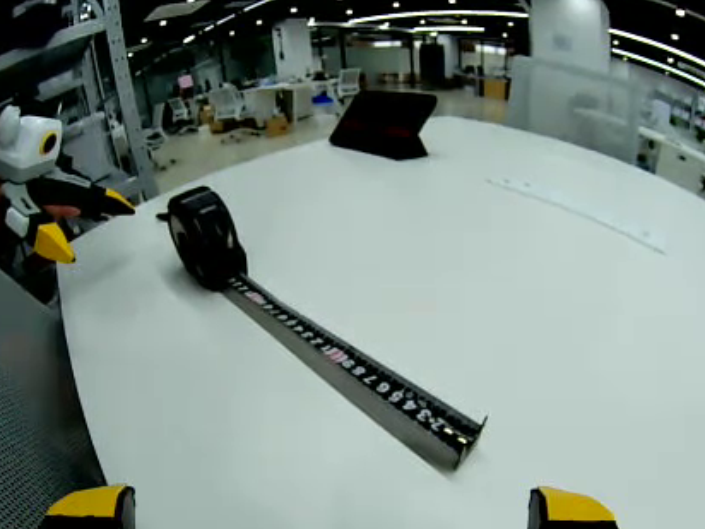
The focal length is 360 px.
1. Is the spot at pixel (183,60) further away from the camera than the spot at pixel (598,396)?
yes
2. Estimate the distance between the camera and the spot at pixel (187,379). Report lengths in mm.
219
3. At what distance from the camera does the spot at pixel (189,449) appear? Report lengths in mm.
173
